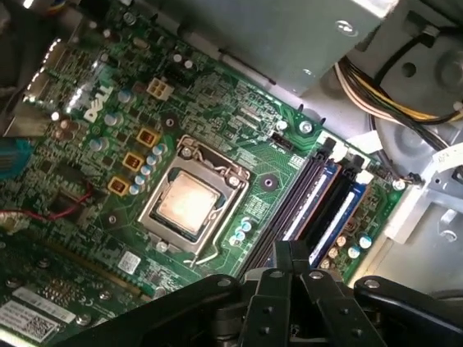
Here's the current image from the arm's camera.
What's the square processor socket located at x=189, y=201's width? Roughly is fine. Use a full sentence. To grasp the square processor socket located at x=189, y=201, the gripper must open about 3 cm.
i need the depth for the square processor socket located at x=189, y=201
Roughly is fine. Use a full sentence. The camera is separated from the square processor socket located at x=189, y=201 by 21 cm.
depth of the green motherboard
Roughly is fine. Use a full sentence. Measured from the camera, the green motherboard is 21 cm away.
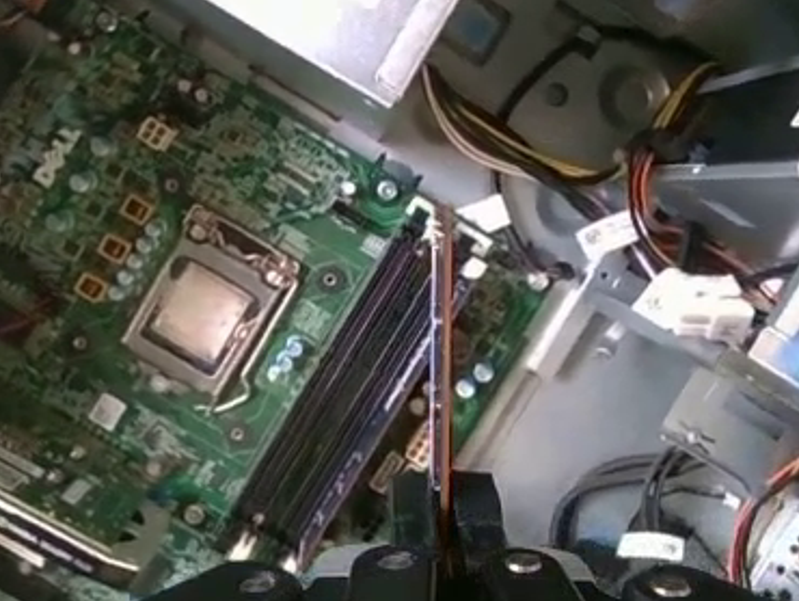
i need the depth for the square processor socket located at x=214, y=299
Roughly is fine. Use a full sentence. The camera is separated from the square processor socket located at x=214, y=299 by 35 cm.
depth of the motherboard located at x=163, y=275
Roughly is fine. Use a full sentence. Measured from the camera, the motherboard located at x=163, y=275 is 34 cm away.
